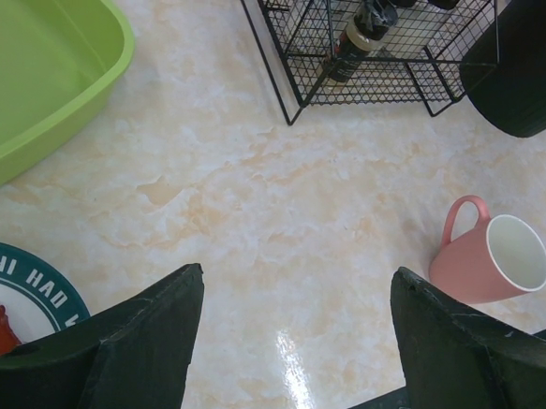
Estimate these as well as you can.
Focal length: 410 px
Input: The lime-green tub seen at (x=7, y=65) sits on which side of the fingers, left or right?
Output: Left
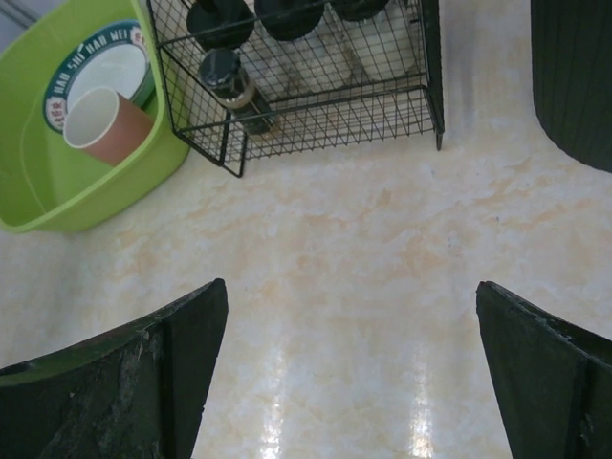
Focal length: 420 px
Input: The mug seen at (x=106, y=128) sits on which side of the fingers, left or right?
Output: Left
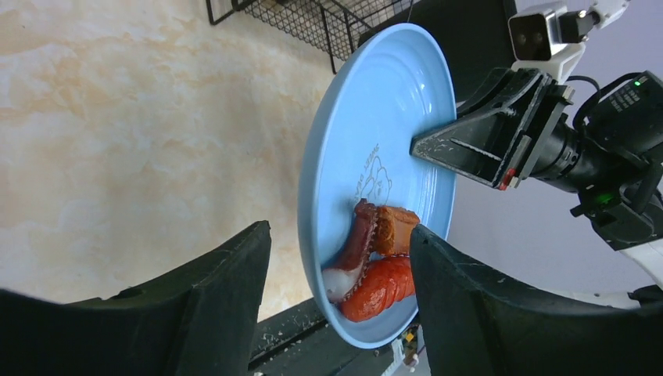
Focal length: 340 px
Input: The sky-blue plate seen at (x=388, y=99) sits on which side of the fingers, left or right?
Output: Right
